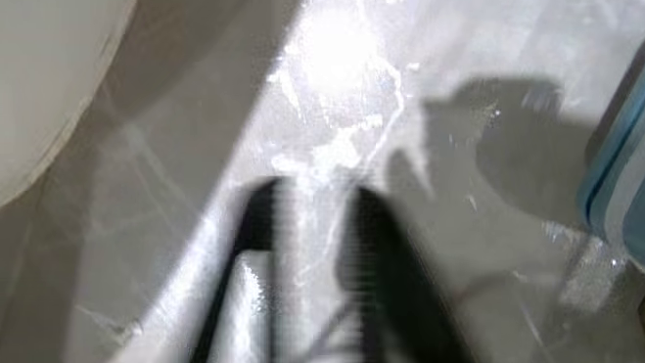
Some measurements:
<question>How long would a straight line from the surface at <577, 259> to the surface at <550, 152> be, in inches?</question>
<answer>Around 2.4 inches, point to point.</answer>
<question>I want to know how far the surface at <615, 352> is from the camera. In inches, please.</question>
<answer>It's 14.2 inches away.</answer>
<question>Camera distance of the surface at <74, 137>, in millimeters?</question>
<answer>The camera is 374 millimeters from the surface at <74, 137>.</answer>
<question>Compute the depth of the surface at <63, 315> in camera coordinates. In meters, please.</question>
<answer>Roughly 0.378 meters.</answer>
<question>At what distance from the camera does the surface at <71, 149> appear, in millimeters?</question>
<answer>Close to 375 millimeters.</answer>
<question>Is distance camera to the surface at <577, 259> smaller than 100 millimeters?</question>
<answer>no</answer>
